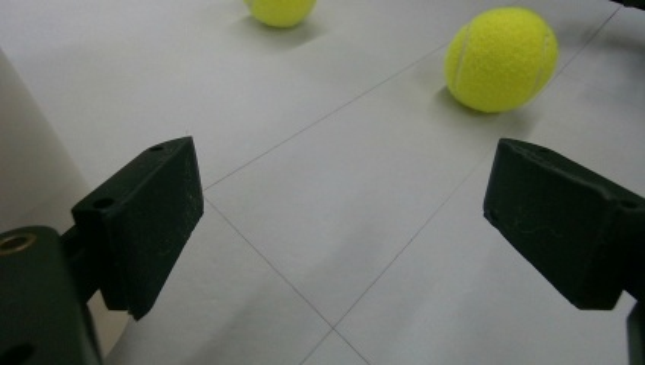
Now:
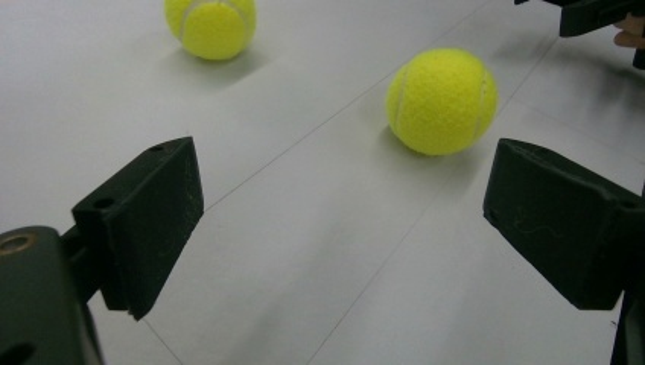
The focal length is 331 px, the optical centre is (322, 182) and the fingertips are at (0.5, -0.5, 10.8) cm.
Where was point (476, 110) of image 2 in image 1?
[539, 60]
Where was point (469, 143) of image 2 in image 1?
[529, 95]
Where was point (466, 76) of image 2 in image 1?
[530, 28]
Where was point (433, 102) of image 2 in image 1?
[497, 52]
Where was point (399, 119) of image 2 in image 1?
[460, 73]
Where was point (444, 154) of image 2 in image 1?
[502, 110]
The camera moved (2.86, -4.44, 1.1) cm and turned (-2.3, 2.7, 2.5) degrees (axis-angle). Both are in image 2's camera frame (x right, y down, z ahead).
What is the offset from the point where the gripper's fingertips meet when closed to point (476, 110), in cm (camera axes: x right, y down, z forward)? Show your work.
Same point in image 1: (539, 60)
Lens distortion: small
With the camera's turn undone = (539, 60) rotated by (2.3, -2.7, -2.5) degrees = (515, 39)
Parallax in y = 39 − 110 = -71 px
Pixels from centre = 39 − 182 = -143 px
Depth = (focal length × move down − pixels from centre × move ahead) / parallax = (331 × (-4.44) − (-143) × 1.1) / (-71) = (-1469.64 − (-157.3)) / (-71) = -1312.34 / (-71) = 18.5 cm
Right of the camera = (x − centre x) × depth / focal length = (476 − 322) × 18.5 / 331 = 8.6 cm
Down from the camera = (y − centre y) × depth / focal length = (110 − 182) × 18.5 / 331 = -4.0 cm
From the fingertips = (right, down, depth) − fingertips = (8.6, -4.0, 18.5) − (0.5, -0.5, 10.8) = (8.1, -3.5, 7.7) cm
Between the fingers? no
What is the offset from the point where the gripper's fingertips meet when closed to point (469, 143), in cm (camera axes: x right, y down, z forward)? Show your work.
Same point in image 1: (529, 95)
Lens distortion: small
With the camera's turn undone = (529, 95) rotated by (2.3, -2.7, -2.5) degrees = (506, 75)
Parallax in y = 75 − 143 = -68 px
Pixels from centre = 75 − 182 = -107 px
Depth = (focal length × move down − pixels from centre × move ahead) / parallax = (331 × (-4.44) − (-107) × 1.1) / (-68) = (-1469.64 − (-117.7)) / (-68) = -1351.94 / (-68) = 19.9 cm
Right of the camera = (x − centre x) × depth / focal length = (469 − 322) × 19.9 / 331 = 8.8 cm
Down from the camera = (y − centre y) × depth / focal length = (143 − 182) × 19.9 / 331 = -2.3 cm
From the fingertips = (right, down, depth) − fingertips = (8.8, -2.3, 19.9) − (0.5, -0.5, 10.8) = (8.3, -1.8, 9.1) cm
Between the fingers? no
